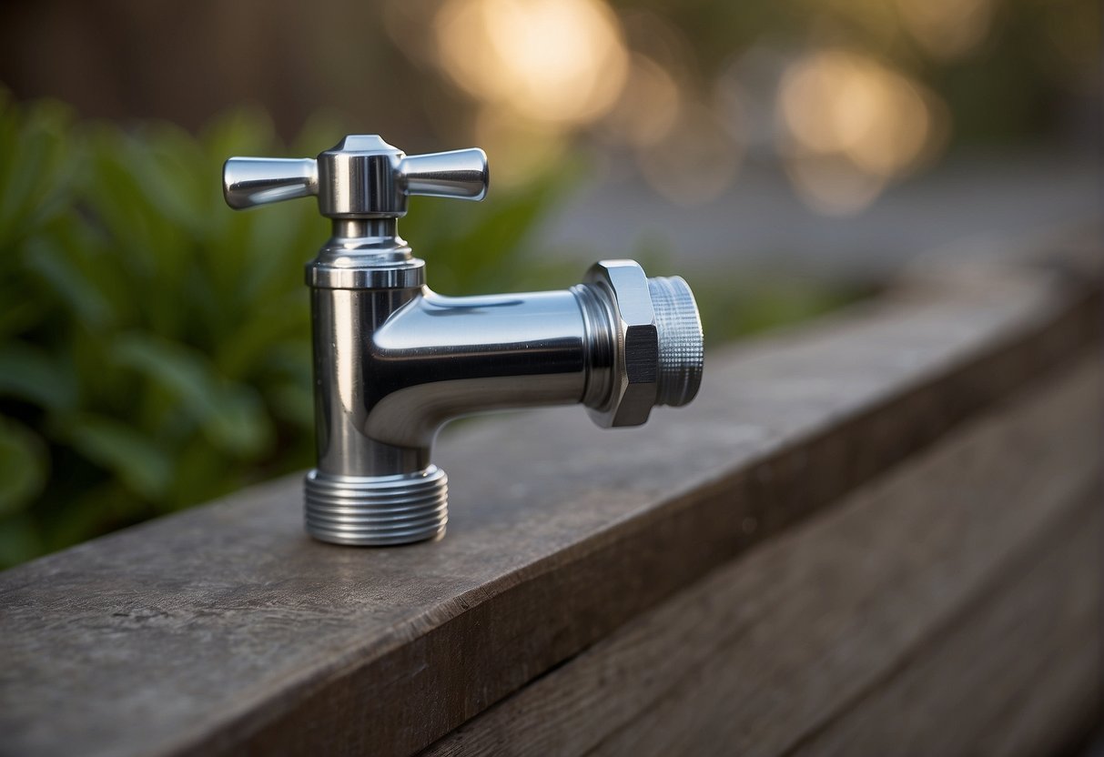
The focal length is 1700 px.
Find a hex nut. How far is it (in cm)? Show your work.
Pixel: (630, 342)
Endpoints: (622, 260), (633, 424)
Apparent size = √((633 − 622)² + (424 − 260)²) = 164 px
Real size ≈ 3.1 cm
Distance from the camera = focal length × real size / apparent size = 1700 × 3.1 / 164 = 32.1 cm
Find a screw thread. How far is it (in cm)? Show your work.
Pixel: (377, 508)
Endpoints: (306, 509), (447, 504)
Apparent size = √((447 − 306)² + (509 − 504)²) = 141 px
Real size ≈ 2.8 cm
Distance from the camera = focal length × real size / apparent size = 1700 × 2.8 / 141 = 33.8 cm
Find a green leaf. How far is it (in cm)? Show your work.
Pixel: (200, 392)
Endpoints: (126, 336), (268, 442)
Apparent size = √((268 − 126)² + (442 − 336)²) = 177 px
Real size ≈ 4.2 cm
Distance from the camera = focal length × real size / apparent size = 1700 × 4.2 / 177 = 40.3 cm
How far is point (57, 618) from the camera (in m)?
0.296
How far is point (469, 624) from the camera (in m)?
0.305
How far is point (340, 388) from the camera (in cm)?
32.5
